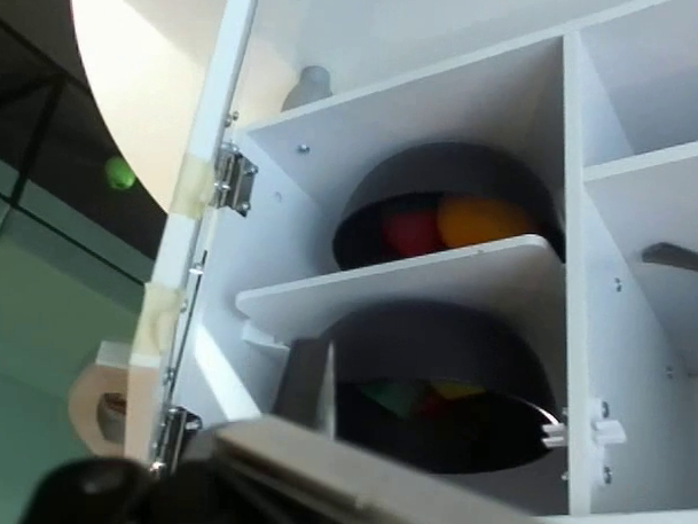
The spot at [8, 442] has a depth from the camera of 1.85 meters.
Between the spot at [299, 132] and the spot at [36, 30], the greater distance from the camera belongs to the spot at [36, 30].
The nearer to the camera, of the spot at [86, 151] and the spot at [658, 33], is the spot at [658, 33].
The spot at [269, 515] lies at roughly 0.10 meters from the camera.
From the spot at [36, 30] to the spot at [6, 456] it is 0.88 meters.
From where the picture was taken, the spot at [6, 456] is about 1.83 meters away.
